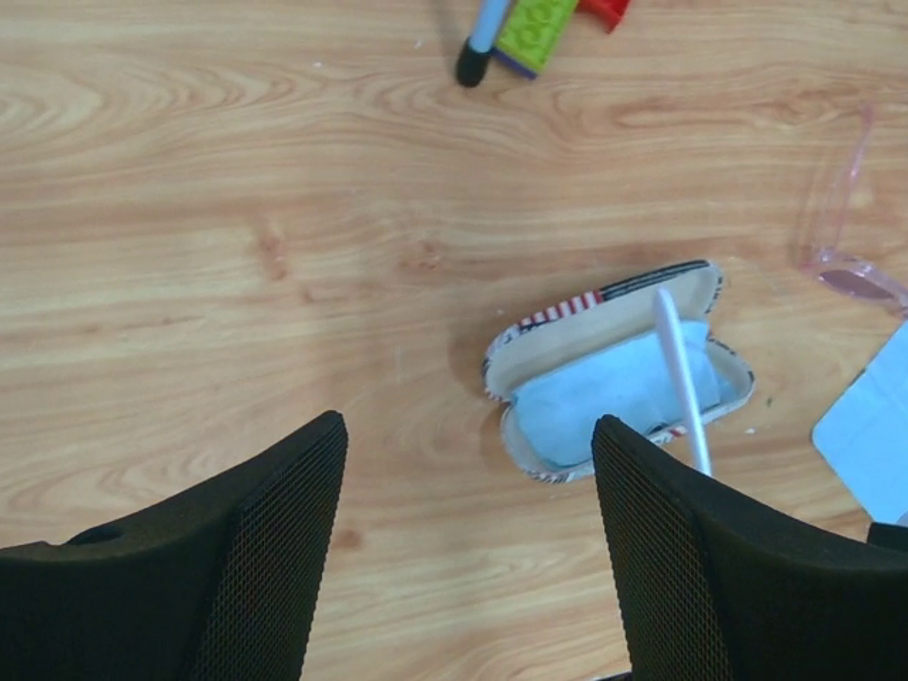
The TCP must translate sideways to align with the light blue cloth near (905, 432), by 32.3 centimetres to the right.
